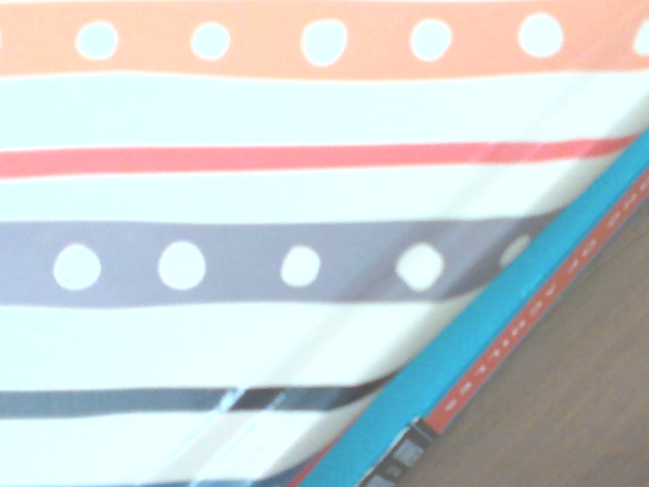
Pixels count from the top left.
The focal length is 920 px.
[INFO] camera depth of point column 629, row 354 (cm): 18.9
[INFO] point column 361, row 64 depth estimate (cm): 12.4
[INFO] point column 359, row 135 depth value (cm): 12.2
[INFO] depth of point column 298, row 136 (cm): 12.3
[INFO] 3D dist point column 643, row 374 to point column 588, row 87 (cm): 8.8
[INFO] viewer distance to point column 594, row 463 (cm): 18.4
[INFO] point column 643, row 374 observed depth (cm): 18.7
